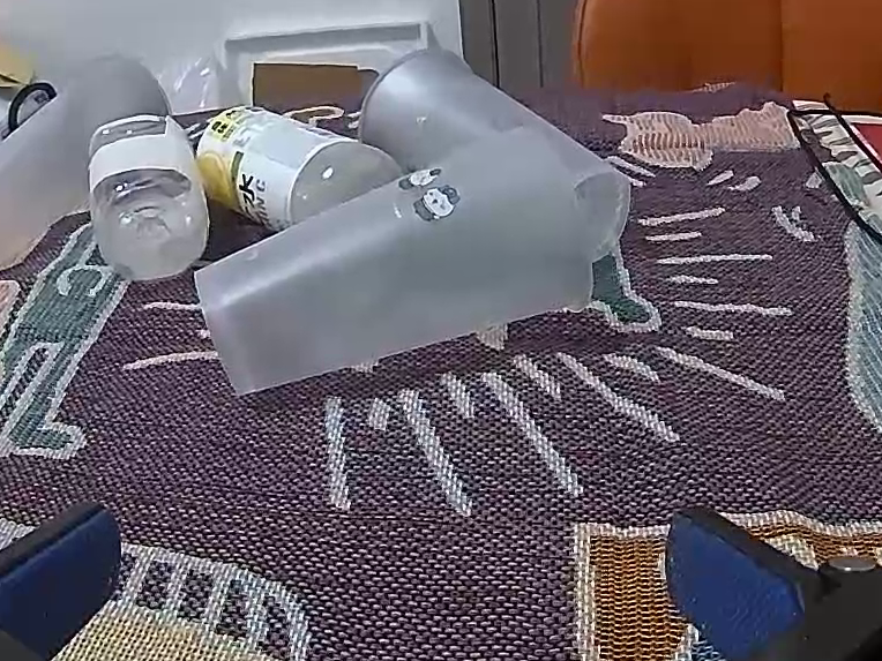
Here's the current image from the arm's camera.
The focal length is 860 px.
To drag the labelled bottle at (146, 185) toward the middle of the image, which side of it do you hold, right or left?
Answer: Right.
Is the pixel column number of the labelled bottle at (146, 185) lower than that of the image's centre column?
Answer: Yes.
